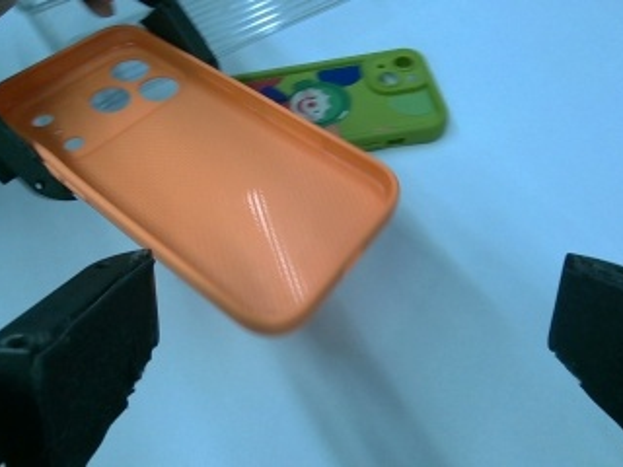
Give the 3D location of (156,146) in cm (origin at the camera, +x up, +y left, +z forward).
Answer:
(3.4, 6.1, 16.8)

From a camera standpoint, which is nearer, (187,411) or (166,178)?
(166,178)

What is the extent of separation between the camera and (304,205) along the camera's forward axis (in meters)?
0.15

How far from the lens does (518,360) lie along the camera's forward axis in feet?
0.61

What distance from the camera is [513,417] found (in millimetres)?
174

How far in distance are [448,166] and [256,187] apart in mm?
132

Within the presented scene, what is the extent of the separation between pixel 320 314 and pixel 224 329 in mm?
47

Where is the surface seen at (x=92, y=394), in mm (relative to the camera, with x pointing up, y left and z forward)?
(-25, 34, 66)

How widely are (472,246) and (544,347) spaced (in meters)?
0.06

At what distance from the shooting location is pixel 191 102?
0.18 meters

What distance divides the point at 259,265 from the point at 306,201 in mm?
30

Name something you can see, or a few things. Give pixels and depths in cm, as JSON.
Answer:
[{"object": "orange case", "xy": [220, 185], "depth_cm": 15.9}, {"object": "green case", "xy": [357, 100], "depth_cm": 26.2}]

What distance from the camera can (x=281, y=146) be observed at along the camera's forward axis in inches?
6.64

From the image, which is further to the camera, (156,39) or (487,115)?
(487,115)

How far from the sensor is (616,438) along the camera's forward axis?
0.17 m

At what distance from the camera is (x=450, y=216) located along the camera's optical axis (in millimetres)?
226

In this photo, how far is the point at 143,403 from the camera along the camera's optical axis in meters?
0.19

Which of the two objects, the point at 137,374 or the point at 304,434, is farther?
the point at 304,434
